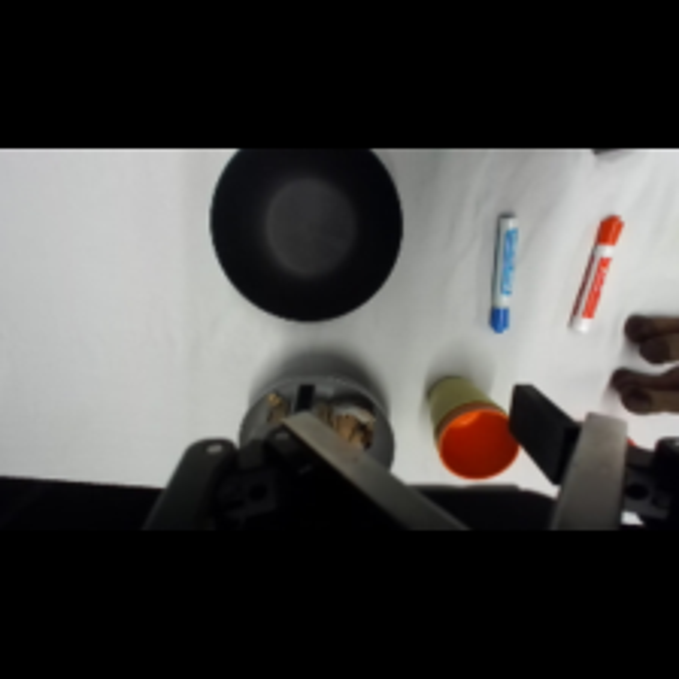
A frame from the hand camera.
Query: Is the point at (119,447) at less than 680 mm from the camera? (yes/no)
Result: yes
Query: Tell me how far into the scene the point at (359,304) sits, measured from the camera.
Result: roughly 353 mm
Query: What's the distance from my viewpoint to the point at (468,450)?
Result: roughly 379 mm
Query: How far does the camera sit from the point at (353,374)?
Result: roughly 442 mm
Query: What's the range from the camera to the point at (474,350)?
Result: roughly 428 mm
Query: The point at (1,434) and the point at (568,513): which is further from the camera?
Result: the point at (1,434)
